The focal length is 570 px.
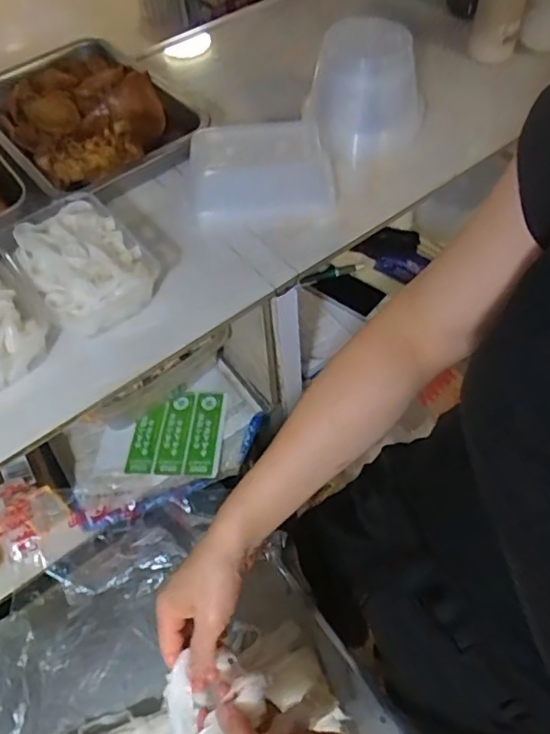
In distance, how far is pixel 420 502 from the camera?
17.74 inches

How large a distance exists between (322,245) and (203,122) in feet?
0.752

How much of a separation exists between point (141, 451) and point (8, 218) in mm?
309

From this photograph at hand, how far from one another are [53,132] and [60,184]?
0.098 m

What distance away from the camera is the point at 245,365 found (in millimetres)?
750

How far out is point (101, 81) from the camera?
723 millimetres

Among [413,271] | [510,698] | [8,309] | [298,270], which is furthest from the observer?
[413,271]

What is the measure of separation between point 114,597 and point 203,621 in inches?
10.41

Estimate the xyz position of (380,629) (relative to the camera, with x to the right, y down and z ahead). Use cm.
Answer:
(8.6, 21.3, 46.1)

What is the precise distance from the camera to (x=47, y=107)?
721mm

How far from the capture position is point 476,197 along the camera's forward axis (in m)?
0.863

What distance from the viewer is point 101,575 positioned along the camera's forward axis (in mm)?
652

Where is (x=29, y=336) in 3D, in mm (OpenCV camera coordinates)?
(-218, -27, 503)

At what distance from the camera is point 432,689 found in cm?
42.6

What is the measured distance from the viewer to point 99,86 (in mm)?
729

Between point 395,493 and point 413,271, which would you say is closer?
point 395,493

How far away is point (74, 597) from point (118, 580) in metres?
0.052

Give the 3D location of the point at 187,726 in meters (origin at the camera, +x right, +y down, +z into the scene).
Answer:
(-0.067, 0.275, 0.436)

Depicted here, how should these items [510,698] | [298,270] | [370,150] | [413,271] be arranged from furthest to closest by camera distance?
[413,271] > [370,150] > [298,270] > [510,698]

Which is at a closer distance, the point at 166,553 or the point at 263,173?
the point at 263,173

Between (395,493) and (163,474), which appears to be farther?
(163,474)

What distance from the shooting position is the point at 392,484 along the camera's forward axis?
0.493 meters

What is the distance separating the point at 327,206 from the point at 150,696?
0.548m
